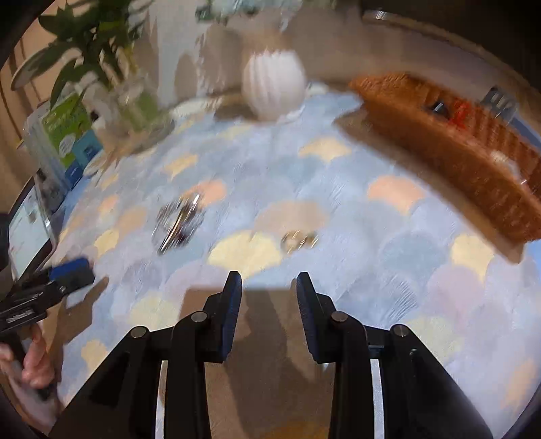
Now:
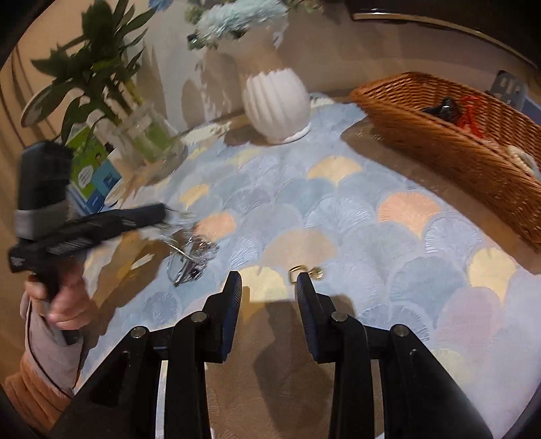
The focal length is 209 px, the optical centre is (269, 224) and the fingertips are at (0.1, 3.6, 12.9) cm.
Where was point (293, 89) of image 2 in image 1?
[294, 72]
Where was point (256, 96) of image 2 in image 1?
[257, 74]
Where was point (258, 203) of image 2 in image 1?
[249, 175]
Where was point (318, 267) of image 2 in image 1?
[310, 236]
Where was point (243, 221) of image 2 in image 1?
[234, 190]
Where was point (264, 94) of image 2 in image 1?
[266, 73]
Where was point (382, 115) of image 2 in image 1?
[377, 108]
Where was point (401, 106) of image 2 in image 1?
[396, 102]
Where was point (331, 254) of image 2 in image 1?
[323, 225]
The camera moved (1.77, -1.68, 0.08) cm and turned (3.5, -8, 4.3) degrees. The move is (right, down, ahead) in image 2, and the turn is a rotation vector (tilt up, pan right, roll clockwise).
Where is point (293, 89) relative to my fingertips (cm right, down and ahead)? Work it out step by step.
Match in image 1: (294, 72)
Lens distortion: too large to triangulate
Depth by eye ≈ 22.6 cm
Right of the camera ≈ 3.1 cm
Down from the camera ≈ -17.4 cm
From the fingertips = (right, down, depth) − fingertips = (3.1, -17.4, 22.6) − (0.1, 3.6, 12.9) = (3.0, -21.0, 9.7) cm
Between the fingers? no
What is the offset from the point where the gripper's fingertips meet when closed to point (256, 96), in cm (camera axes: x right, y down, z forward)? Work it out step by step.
Match in image 1: (257, 74)
Lens distortion: too large to triangulate
Depth by eye ≈ 23.0 cm
Right of the camera ≈ -1.6 cm
Down from the camera ≈ -16.5 cm
From the fingertips = (right, down, depth) − fingertips = (-1.6, -16.5, 23.0) − (0.1, 3.6, 12.9) = (-1.7, -20.1, 10.1) cm
Between the fingers? no
